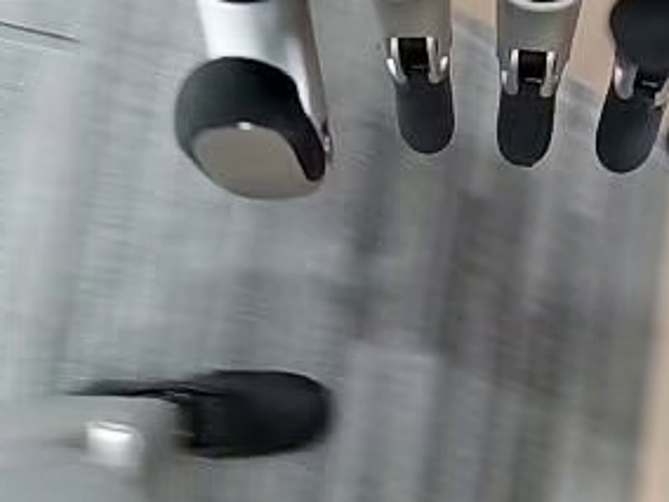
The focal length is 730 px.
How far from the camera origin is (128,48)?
616mm

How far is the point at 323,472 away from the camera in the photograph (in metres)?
0.59

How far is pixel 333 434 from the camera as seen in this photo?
594 millimetres

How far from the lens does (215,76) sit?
0.385ft

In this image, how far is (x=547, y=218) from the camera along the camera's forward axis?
25.08 inches

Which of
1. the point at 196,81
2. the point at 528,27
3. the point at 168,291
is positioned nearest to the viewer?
the point at 196,81

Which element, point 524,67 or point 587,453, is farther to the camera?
point 587,453

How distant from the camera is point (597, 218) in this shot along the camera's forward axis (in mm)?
642

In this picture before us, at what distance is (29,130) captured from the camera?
60.1cm

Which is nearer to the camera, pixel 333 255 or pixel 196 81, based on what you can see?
pixel 196 81

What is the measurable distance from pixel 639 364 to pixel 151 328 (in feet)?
1.35

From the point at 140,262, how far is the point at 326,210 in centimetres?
14.4

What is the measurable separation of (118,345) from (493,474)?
0.31 m

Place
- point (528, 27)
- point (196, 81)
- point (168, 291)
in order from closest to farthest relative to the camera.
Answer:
point (196, 81)
point (528, 27)
point (168, 291)

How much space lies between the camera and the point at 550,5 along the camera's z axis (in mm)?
143

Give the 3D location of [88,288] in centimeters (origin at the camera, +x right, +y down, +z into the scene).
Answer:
(-17.6, 3.0, 59.1)

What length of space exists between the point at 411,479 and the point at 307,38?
528 mm

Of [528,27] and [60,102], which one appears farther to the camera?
[60,102]

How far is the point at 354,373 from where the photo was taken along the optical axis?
602 millimetres

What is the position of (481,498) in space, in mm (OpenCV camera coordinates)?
(123, 209, 601)

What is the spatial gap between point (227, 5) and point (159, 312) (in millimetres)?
500

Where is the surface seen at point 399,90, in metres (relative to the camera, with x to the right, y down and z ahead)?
(0.016, -0.038, 0.182)

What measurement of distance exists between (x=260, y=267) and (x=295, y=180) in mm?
485
